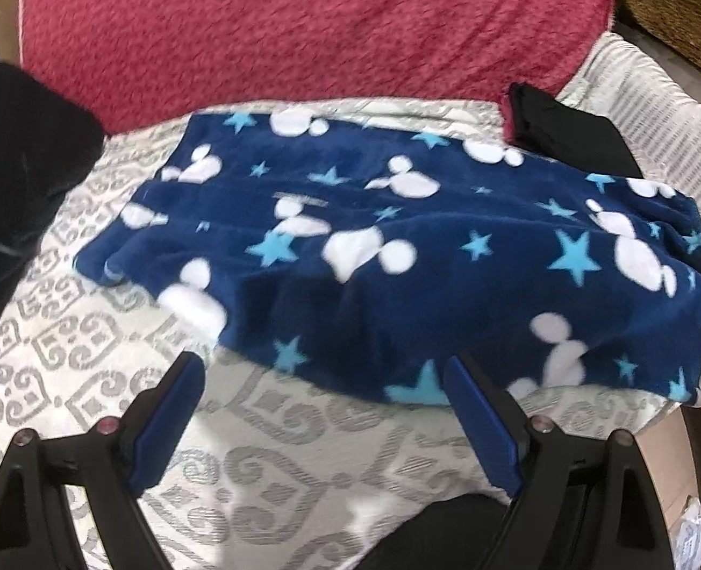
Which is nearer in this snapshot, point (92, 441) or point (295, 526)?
point (92, 441)

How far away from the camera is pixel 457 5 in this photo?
15.43 inches

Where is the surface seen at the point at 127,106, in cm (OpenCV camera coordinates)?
(-37.3, -30.3, 40.8)

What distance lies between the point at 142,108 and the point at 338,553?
0.65 meters

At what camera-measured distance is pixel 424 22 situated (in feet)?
1.35

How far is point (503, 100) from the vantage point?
1.708 ft

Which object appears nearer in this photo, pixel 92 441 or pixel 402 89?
pixel 92 441

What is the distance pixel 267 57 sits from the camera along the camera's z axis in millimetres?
414

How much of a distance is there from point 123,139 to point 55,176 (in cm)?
16.8

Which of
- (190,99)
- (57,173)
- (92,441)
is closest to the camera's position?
(92,441)

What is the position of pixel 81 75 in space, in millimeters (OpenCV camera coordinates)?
(-447, -356, 332)

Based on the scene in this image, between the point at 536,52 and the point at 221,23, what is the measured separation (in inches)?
22.67

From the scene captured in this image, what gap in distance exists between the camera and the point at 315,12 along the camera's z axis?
37.6 centimetres

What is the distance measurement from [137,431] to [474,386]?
10.0 cm

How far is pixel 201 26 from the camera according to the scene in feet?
1.15

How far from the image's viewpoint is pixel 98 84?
0.36 m

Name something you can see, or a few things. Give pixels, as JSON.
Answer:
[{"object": "bedspread", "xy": [251, 444]}, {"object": "pants", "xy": [390, 262]}]

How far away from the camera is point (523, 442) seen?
7.1 cm
